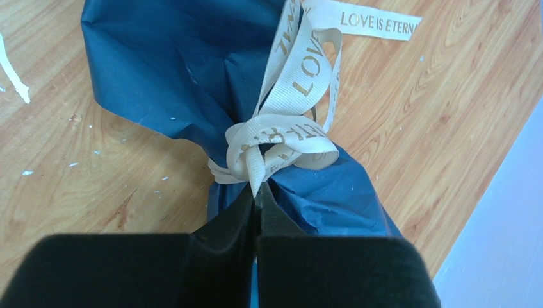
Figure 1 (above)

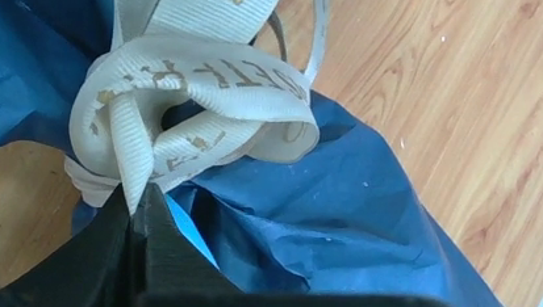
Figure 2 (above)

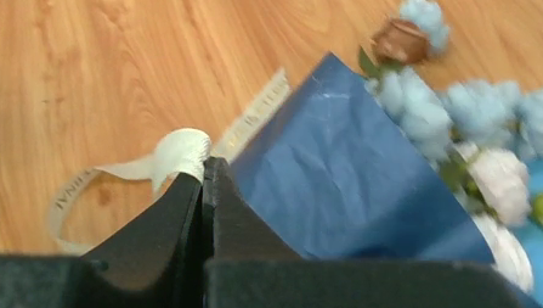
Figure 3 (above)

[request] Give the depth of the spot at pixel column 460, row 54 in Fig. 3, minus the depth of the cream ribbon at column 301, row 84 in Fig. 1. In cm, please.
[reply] 39.8 cm
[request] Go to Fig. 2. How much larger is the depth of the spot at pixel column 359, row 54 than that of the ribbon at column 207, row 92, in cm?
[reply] 17.5 cm
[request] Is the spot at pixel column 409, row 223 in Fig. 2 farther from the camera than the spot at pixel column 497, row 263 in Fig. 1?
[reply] No
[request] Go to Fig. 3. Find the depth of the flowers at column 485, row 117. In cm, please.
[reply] 42.2 cm
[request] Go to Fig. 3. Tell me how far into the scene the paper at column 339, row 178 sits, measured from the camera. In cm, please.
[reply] 34.0 cm
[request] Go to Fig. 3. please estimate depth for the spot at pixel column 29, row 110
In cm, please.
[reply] 52.3 cm
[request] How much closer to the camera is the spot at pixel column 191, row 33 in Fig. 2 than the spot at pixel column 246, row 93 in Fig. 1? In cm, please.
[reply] 3.0 cm
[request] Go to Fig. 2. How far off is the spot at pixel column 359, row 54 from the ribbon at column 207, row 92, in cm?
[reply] 18.7 cm
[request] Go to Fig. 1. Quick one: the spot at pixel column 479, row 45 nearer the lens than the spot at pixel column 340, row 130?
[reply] No
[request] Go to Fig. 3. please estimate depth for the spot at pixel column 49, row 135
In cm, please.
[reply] 50.7 cm
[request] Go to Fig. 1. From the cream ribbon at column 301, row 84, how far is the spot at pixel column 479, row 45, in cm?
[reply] 39.2 cm
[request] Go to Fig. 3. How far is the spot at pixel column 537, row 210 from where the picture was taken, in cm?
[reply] 42.1 cm
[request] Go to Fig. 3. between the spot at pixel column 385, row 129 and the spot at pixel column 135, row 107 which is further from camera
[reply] The spot at pixel column 135, row 107
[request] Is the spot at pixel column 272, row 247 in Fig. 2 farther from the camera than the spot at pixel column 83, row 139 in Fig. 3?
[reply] No
